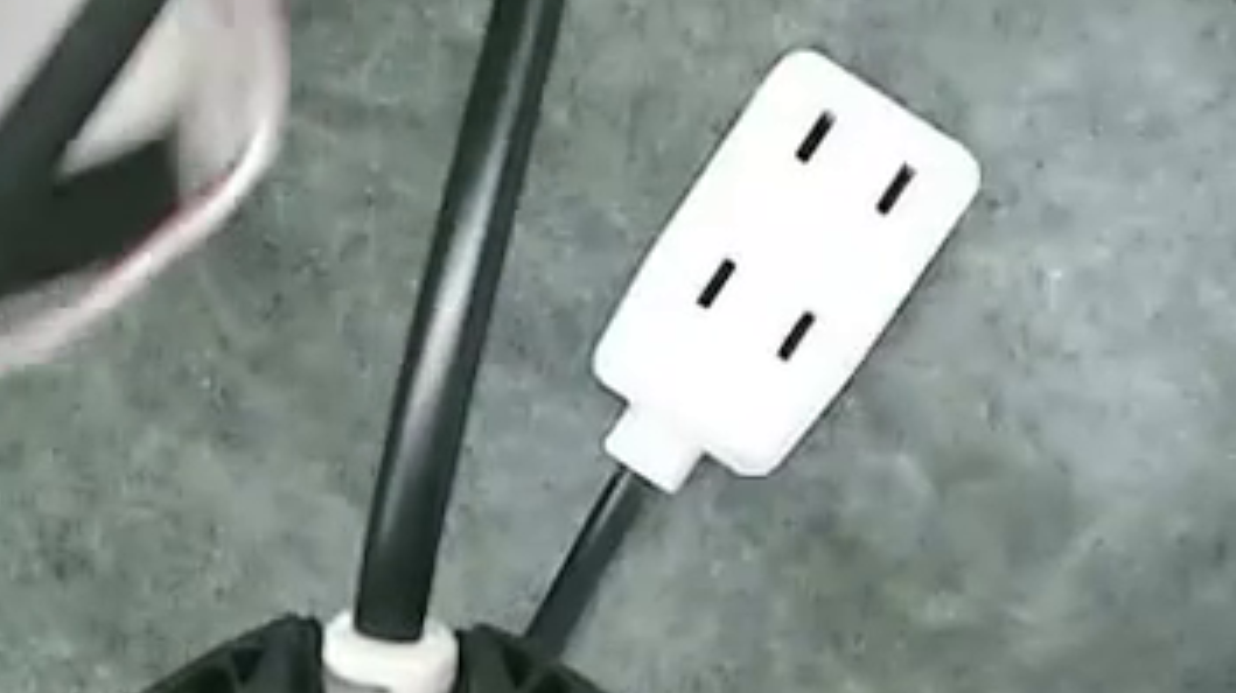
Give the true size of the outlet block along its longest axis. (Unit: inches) 2.2
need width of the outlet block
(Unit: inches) 1.2
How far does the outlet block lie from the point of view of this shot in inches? 7.8
